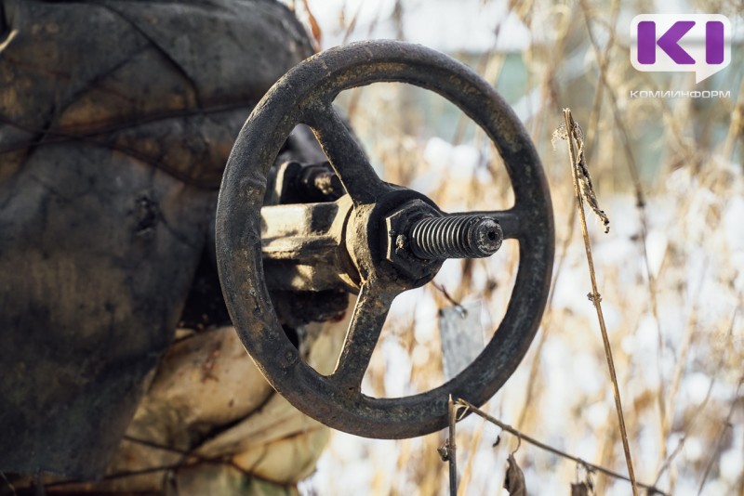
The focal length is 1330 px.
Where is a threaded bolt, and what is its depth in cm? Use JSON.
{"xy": [455, 237], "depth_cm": 76.6}
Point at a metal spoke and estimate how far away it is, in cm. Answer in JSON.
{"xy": [362, 335], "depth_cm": 82.3}
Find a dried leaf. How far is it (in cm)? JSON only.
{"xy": [582, 171], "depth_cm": 78.7}
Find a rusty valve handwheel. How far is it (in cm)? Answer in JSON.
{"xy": [380, 236], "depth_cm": 81.6}
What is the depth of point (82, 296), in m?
0.943
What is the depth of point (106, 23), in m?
0.988
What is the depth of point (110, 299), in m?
0.955
